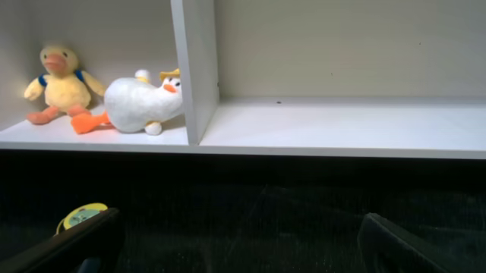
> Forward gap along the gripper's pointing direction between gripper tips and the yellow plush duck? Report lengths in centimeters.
About 31.7 centimeters.
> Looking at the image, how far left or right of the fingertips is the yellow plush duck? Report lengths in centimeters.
29.3 centimeters to the left.
